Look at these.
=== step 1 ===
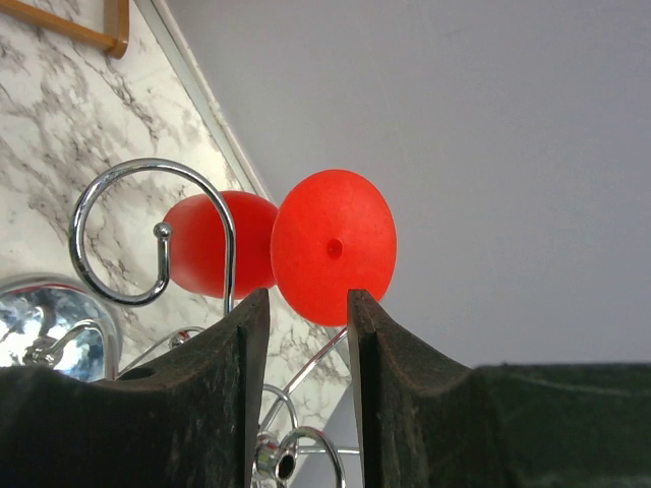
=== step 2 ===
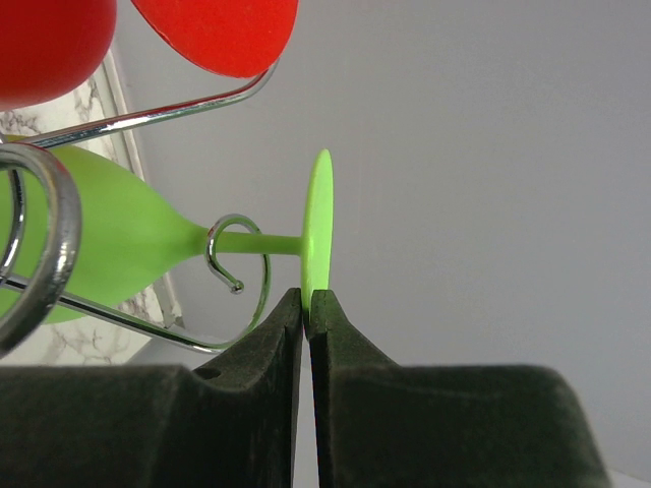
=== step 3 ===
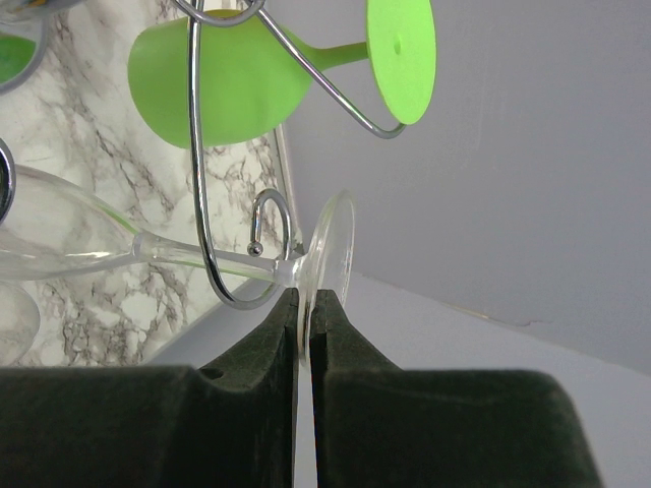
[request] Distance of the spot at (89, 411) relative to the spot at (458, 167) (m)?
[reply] Just about 0.507 meters.
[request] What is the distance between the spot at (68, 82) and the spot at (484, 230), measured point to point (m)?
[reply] Around 0.486 meters.
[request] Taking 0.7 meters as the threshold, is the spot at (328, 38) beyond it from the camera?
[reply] no
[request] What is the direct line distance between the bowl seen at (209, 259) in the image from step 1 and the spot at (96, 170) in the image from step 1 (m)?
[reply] Close to 0.257 meters.
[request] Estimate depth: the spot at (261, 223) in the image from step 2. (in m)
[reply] Roughly 0.504 meters.
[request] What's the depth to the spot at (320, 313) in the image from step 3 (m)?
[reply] Roughly 0.114 meters.
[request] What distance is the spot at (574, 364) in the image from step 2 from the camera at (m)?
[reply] Estimated at 0.428 meters.
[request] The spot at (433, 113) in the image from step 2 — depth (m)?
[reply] It's 0.363 meters away.
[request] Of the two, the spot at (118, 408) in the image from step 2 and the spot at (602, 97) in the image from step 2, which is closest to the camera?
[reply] That's the spot at (118, 408) in the image from step 2.
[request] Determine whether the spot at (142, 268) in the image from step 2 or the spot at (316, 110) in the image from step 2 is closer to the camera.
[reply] Going with the spot at (142, 268) in the image from step 2.
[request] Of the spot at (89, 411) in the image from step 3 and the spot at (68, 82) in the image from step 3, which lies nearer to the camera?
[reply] Pretty sure it's the spot at (89, 411) in the image from step 3.
